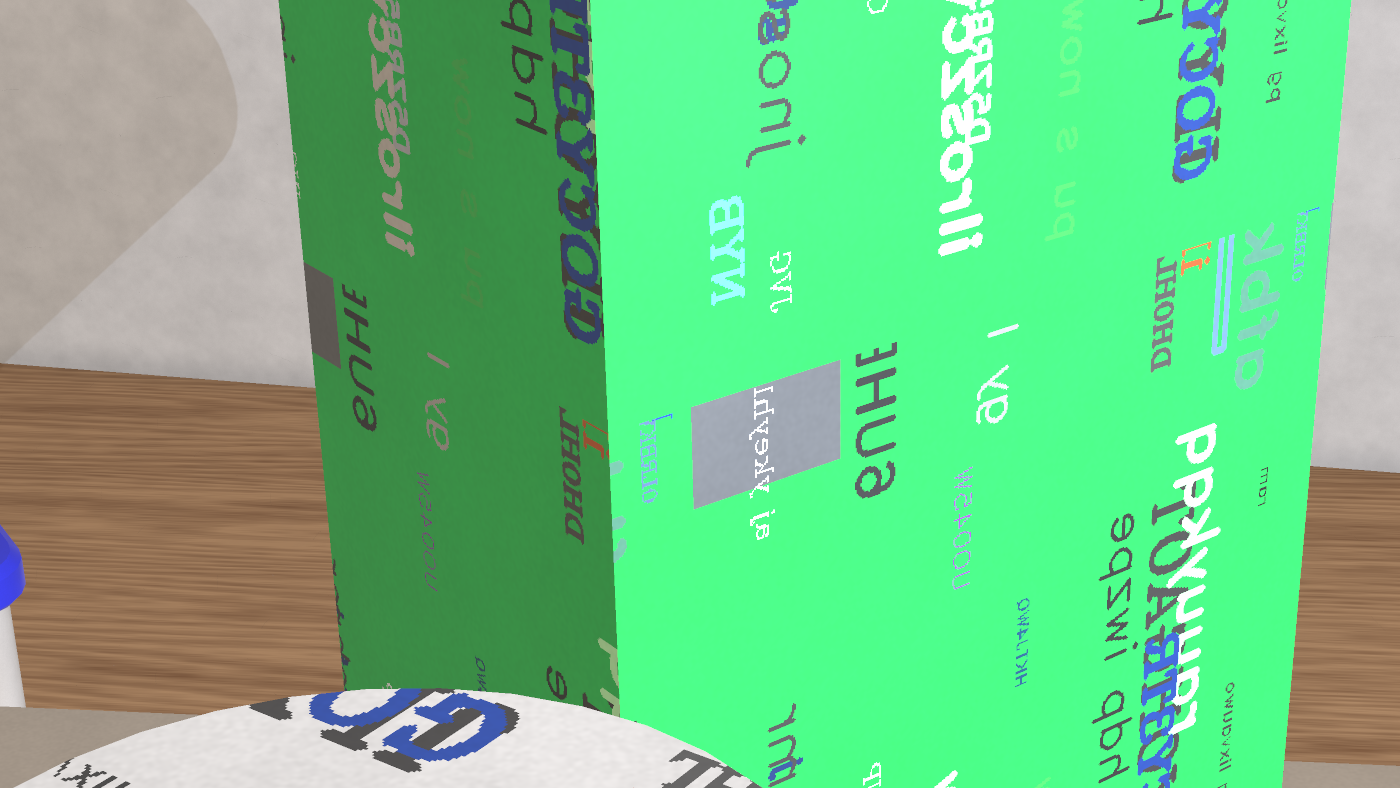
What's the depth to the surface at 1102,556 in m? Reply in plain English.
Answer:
In this image, the depth of the surface at 1102,556 is roughly 0.276 m.
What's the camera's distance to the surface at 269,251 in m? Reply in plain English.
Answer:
Relative to the camera, the surface at 269,251 sits at a depth of 2.800 m.
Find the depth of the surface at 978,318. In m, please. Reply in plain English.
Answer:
The z-distance from the camera to the surface at 978,318 is 0.251 m.
